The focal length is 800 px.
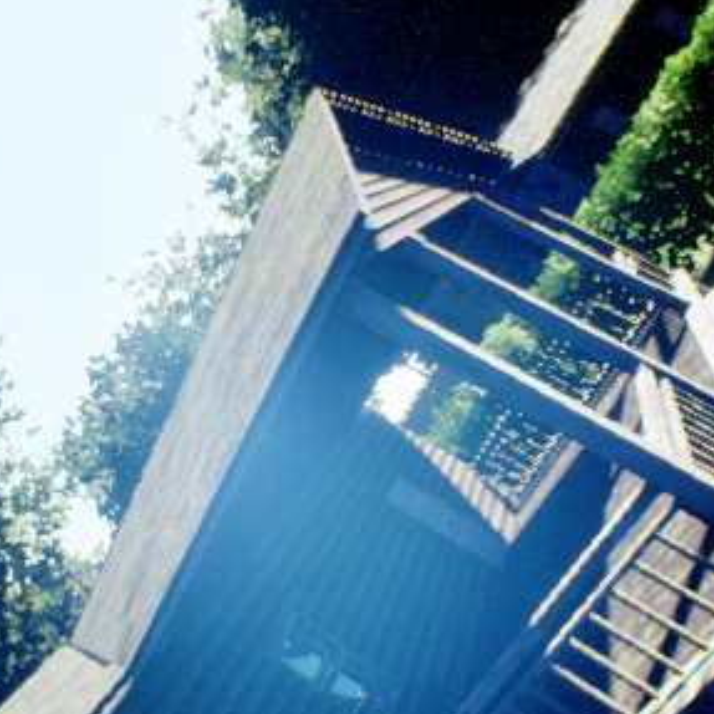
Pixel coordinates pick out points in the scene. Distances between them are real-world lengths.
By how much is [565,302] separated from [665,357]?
22.4ft

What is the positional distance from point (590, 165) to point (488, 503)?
1753 cm

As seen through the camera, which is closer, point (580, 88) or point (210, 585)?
point (210, 585)

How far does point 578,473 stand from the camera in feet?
42.8

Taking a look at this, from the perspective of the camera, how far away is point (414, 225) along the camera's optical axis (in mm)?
8758

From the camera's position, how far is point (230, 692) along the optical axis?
8.54 meters

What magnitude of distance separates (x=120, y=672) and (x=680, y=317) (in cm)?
945

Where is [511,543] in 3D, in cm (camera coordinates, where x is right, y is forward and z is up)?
(252, 1459, -328)

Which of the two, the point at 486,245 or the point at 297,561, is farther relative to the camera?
the point at 486,245

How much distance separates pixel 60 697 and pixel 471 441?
14.0 meters

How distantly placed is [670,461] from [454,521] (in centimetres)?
925

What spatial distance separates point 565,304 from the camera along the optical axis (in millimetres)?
19145

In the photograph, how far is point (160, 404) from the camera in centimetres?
6129

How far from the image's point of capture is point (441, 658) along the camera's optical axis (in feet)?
36.0

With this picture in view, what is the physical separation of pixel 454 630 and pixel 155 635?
6.25 meters

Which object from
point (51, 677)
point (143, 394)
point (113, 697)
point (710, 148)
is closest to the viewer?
point (113, 697)

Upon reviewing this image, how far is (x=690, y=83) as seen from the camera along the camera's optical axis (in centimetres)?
1757

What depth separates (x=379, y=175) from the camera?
10.7m

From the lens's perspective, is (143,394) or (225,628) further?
(143,394)

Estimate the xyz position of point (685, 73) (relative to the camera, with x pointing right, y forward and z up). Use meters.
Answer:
(6.26, 17.57, 5.60)

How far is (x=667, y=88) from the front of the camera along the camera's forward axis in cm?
1772

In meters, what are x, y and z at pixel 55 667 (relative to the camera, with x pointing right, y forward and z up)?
(-4.63, 11.46, -4.80)

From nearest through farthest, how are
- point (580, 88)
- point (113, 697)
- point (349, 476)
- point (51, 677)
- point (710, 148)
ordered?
point (113, 697) < point (51, 677) < point (349, 476) < point (710, 148) < point (580, 88)
